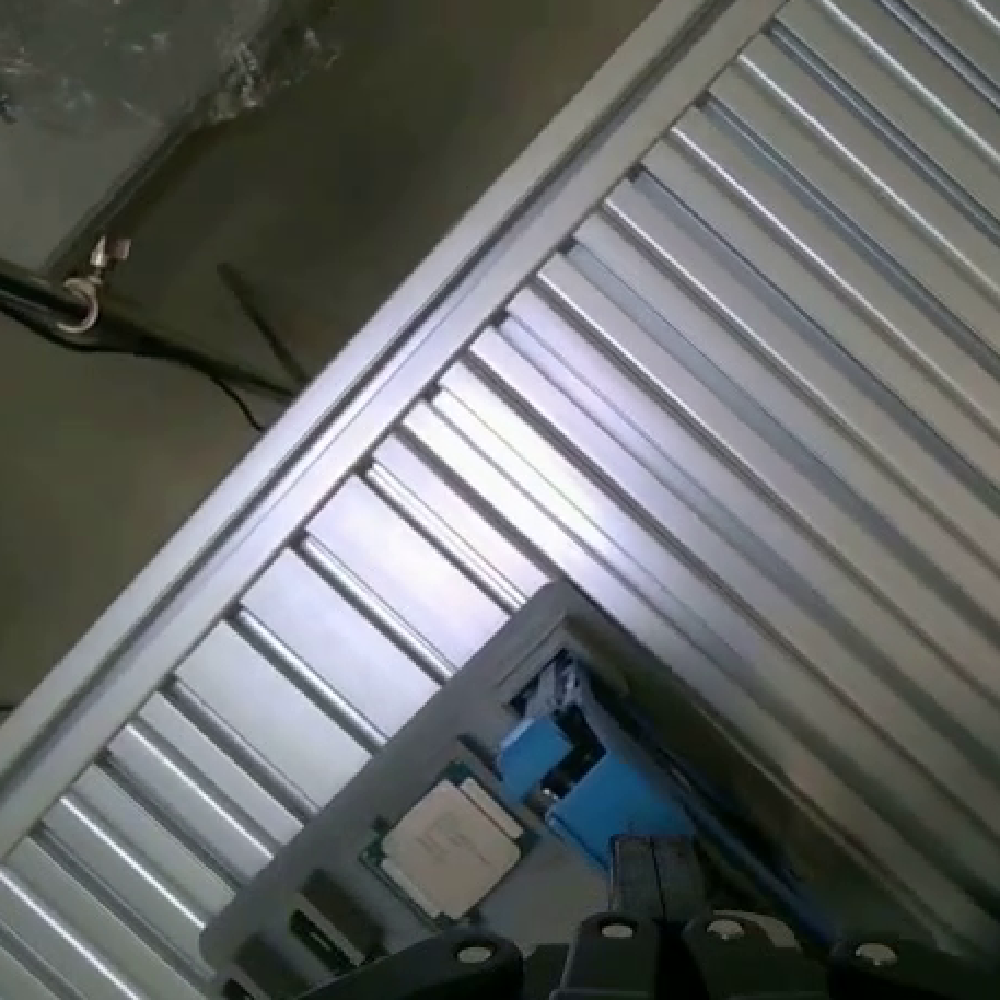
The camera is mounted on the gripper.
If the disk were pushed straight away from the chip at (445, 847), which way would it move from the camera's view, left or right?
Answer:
Right.
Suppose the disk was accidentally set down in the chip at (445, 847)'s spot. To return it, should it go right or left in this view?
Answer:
Right.
